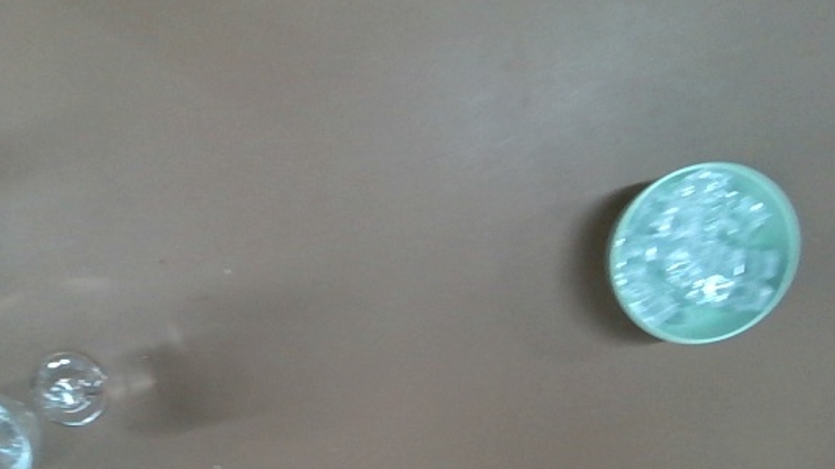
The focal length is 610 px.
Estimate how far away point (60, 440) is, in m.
0.55
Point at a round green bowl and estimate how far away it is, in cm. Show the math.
Position in the image: (704, 322)
Endpoints: (616, 297), (793, 209)
Size in the image = sqrt((793 - 616)^2 + (297 - 209)^2) = 198 px
Real size ≈ 13.9 cm
Distance = focal length * real size / size in the image = 610 * 13.9 / 198 = 42.8 cm
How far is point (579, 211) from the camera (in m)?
0.50
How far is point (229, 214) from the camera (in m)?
0.51
